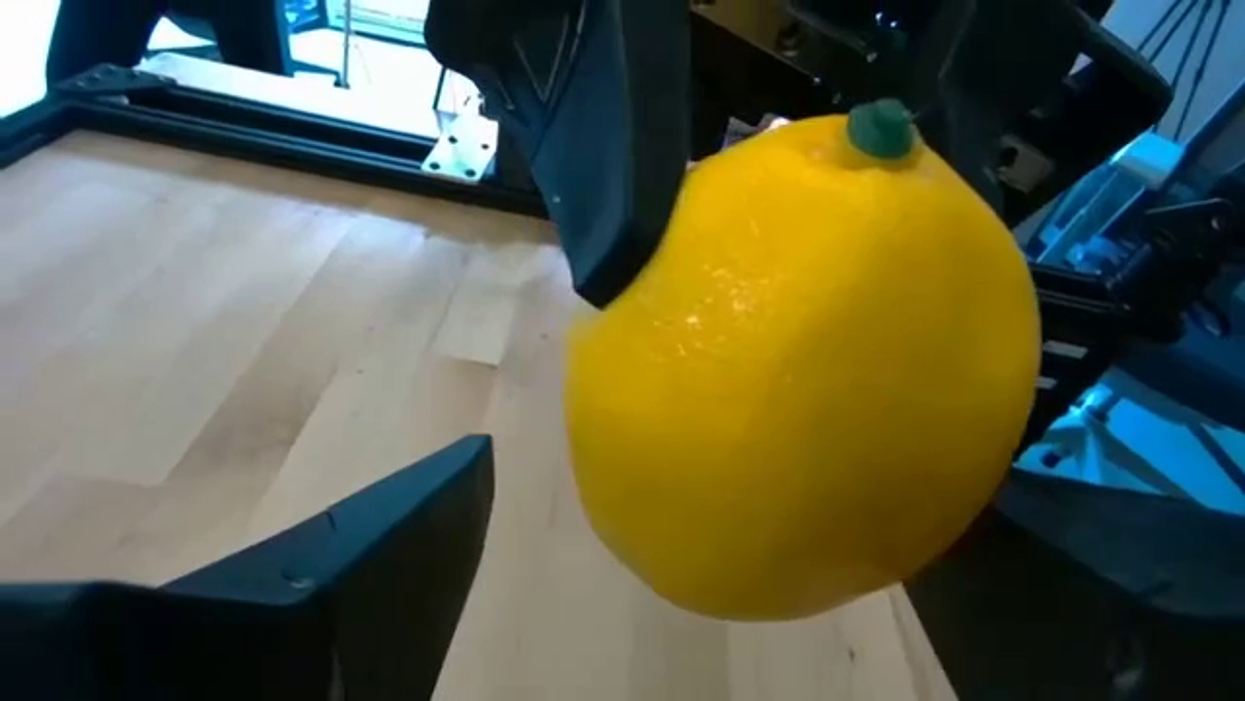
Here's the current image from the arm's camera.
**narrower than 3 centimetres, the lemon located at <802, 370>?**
Nope

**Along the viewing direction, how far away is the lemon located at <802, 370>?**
2.4 inches

